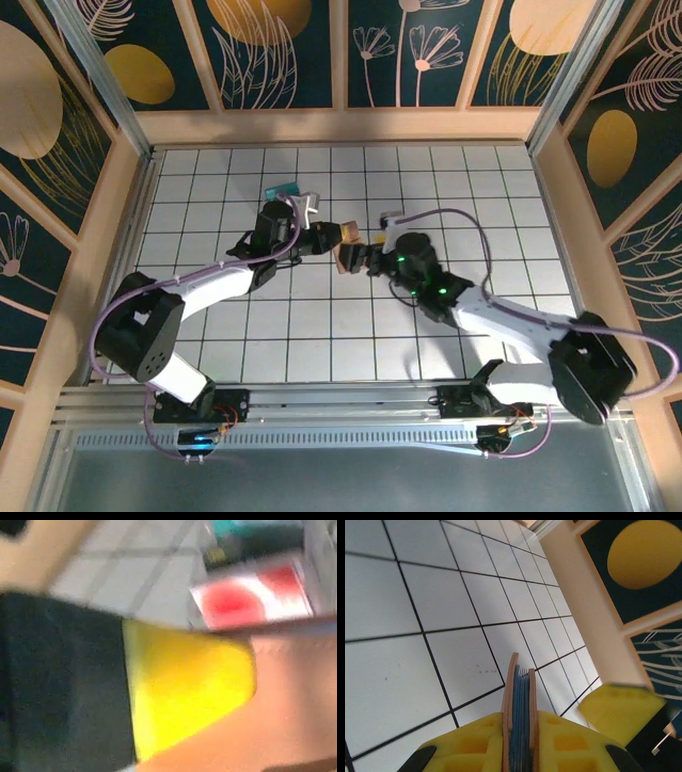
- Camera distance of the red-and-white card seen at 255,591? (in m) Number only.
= 0.343
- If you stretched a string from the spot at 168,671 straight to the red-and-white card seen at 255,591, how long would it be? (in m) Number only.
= 0.235
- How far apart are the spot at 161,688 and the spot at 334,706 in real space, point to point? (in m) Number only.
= 0.049
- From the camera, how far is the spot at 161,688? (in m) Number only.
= 0.119
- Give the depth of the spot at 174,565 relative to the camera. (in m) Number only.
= 0.524
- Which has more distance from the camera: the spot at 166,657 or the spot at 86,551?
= spot at 86,551
